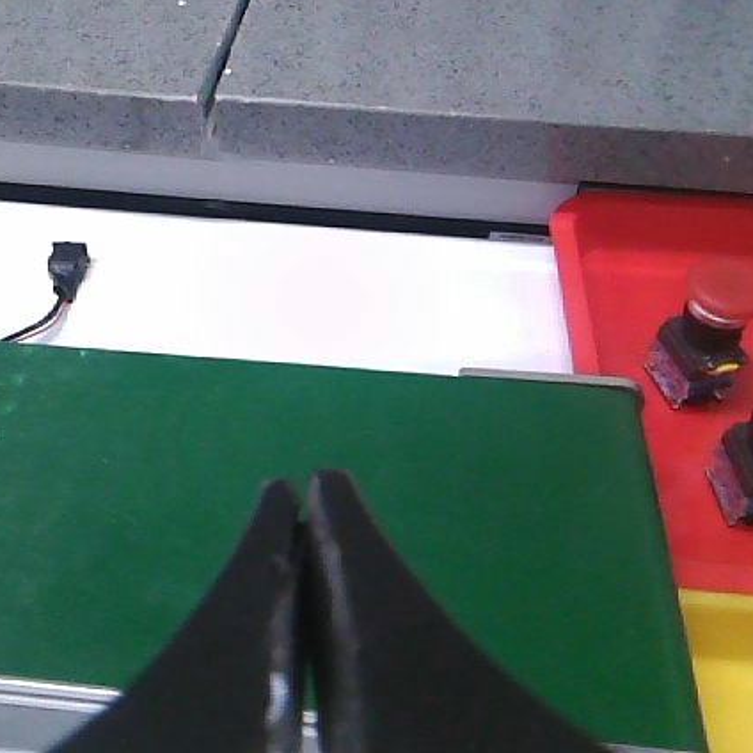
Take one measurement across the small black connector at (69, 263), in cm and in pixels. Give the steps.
Actual size ≈ 3.6 cm
Endpoints: (69, 242), (69, 301)
Apparent size = 301 - 242 = 59 px
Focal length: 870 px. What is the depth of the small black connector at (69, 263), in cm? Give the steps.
Depth = focal length × actual size / apparent size = 870 × 3.6 / 59 = 53.1 cm
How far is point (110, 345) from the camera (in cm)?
49.1
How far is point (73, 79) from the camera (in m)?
0.51
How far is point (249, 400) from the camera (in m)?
0.38
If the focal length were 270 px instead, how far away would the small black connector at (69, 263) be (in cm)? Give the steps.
Depth = focal length × actual size / apparent size = 270 × 3.6 / 59 = 16.5 cm
